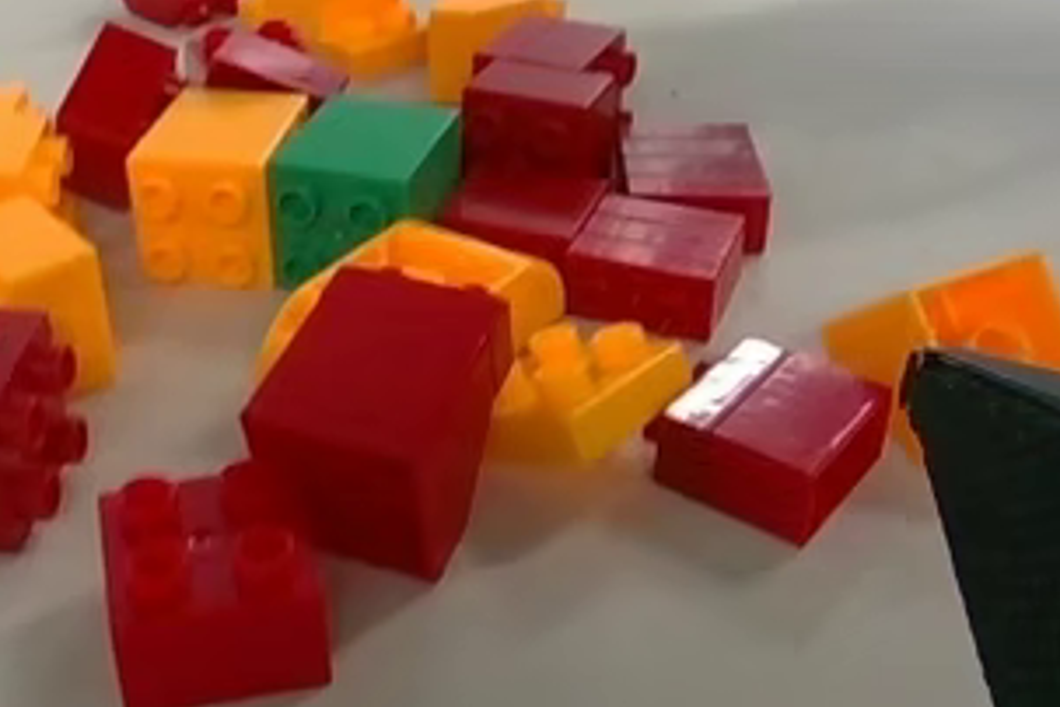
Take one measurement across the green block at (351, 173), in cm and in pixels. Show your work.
True size ≈ 4.8 cm
Opposite edges: (271, 214), (459, 120)
Size in pixels = √((459 − 271)² + (214 − 120)²) = 210 px
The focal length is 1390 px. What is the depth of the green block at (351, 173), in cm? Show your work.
Depth = focal length × true size ÷ size in pixels = 1390 × 4.8 ÷ 210 = 31.8 cm
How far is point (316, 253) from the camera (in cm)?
30.3
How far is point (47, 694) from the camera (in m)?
0.209
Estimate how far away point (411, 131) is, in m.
0.307
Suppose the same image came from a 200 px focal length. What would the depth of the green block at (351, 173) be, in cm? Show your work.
Depth = focal length × true size ÷ size in pixels = 200 × 4.8 ÷ 210 = 4.6 cm
